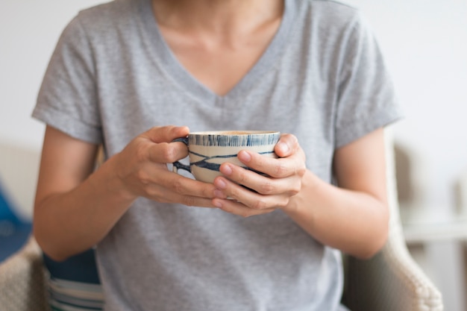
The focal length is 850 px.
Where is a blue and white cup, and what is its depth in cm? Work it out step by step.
Pixel: (223, 150)
Edges: (173, 163), (280, 136)
Size in pixels = √((280 − 173)² + (163 − 136)²) = 110 px
Real size ≈ 12.0 cm
Depth = focal length × real size ÷ size in pixels = 850 × 12.0 ÷ 110 = 92.7 cm
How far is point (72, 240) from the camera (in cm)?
119.3
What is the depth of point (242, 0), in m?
1.233
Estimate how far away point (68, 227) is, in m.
1.171
